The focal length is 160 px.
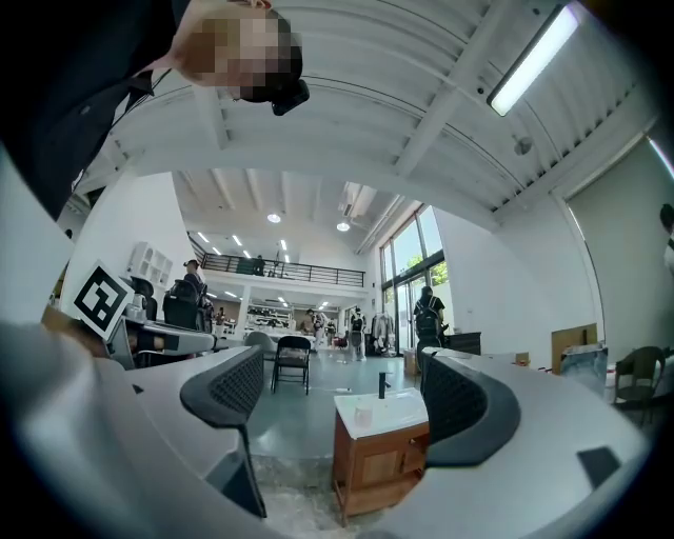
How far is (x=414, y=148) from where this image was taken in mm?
1177

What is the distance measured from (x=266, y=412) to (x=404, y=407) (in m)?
1.352

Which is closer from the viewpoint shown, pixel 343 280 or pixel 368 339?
pixel 368 339

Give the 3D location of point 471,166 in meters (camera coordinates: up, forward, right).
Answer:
(1.207, 1.311, 1.549)

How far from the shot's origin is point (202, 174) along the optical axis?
432.2 centimetres

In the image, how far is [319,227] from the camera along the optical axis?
7.388 meters

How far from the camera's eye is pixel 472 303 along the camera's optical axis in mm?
2249

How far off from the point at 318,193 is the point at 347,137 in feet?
15.523

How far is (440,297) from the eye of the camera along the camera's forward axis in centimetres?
341.8

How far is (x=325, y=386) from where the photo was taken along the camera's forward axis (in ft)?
6.919

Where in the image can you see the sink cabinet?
(379, 467)

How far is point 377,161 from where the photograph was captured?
1.433m

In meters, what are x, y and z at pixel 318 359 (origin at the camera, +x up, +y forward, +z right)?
(-2.524, 4.136, -0.543)

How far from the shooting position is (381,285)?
619.1 centimetres

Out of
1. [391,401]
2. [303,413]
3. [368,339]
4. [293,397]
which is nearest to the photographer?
[391,401]

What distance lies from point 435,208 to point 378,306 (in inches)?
155.01

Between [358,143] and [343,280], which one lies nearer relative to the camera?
[358,143]

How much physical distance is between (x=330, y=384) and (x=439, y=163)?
3.380 meters
